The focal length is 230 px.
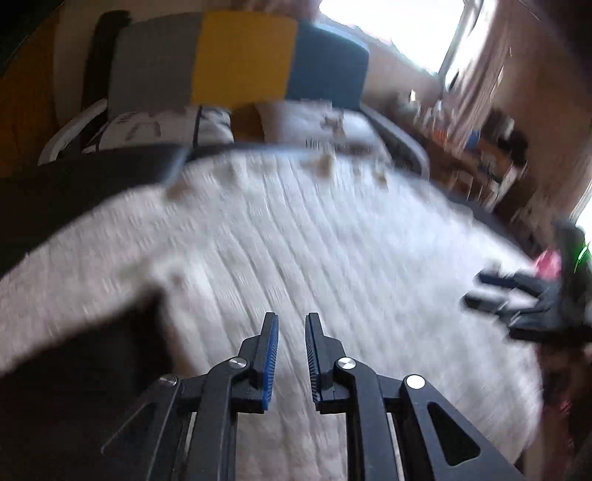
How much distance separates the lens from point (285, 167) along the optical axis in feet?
0.858

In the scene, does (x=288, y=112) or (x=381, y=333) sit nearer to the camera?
(x=381, y=333)

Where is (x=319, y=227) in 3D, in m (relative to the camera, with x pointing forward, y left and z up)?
(0.210, -0.026, 0.028)

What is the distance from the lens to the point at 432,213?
318 millimetres

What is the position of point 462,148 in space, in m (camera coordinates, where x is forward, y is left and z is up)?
(1.211, -1.297, 0.833)

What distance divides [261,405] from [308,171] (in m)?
0.263

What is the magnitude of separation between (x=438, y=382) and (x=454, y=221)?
31.4 centimetres

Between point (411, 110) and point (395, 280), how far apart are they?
140.3 cm

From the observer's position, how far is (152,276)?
0.427ft

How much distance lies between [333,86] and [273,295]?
1031 mm

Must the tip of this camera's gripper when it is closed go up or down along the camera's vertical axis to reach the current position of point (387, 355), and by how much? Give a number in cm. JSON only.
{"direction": "down", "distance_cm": 3.5}

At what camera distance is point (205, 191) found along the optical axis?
202 mm

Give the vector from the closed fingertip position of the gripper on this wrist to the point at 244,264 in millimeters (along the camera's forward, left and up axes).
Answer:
(31, 34, 30)

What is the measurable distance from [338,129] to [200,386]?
87.3 centimetres

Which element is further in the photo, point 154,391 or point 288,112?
point 288,112

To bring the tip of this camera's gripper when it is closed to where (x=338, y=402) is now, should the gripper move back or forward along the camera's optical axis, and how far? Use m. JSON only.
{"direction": "back", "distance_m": 0.065}

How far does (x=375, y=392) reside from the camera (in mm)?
62

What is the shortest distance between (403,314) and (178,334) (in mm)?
168

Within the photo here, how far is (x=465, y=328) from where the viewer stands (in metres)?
0.176

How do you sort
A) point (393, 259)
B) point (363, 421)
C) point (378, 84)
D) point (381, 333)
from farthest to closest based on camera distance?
point (378, 84) > point (393, 259) > point (381, 333) > point (363, 421)

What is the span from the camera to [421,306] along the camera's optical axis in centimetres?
17.9

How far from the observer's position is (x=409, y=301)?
180 millimetres

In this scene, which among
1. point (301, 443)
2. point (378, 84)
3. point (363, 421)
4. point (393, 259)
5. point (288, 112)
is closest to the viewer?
point (363, 421)

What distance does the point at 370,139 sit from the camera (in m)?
0.790

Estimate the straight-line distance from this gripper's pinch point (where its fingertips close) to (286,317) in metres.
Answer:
0.015

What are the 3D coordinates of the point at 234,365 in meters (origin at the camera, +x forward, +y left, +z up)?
(0.077, 0.022, -0.040)
